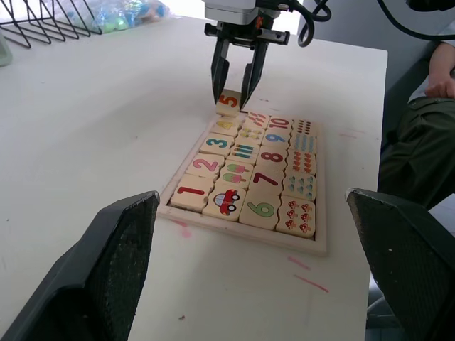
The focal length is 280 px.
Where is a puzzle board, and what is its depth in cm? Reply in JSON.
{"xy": [250, 180], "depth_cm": 24.3}
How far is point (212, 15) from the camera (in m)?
0.269
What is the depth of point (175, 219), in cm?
20.7
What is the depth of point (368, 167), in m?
0.285
